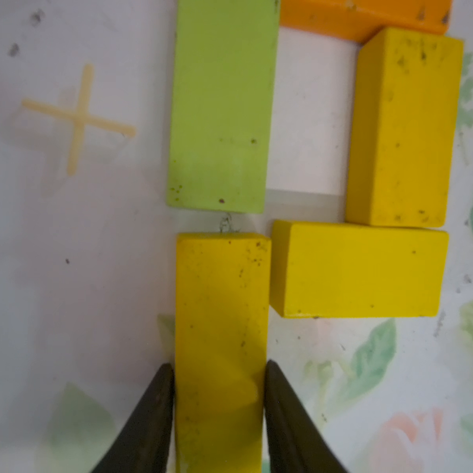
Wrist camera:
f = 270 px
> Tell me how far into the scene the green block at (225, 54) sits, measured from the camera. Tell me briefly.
Roughly 7.6 centimeters from the viewpoint.
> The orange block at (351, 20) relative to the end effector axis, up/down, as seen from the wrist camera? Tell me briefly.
Roughly 10.6 centimeters up.
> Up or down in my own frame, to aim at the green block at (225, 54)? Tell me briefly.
Up from the camera's view.
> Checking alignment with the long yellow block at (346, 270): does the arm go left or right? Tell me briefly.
I'm going with right.
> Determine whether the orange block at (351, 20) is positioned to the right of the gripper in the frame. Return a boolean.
True
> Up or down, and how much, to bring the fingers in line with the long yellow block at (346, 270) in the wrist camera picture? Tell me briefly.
Just 3.6 centimeters up.
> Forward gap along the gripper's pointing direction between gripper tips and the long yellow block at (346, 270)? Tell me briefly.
Close to 1.2 centimeters.
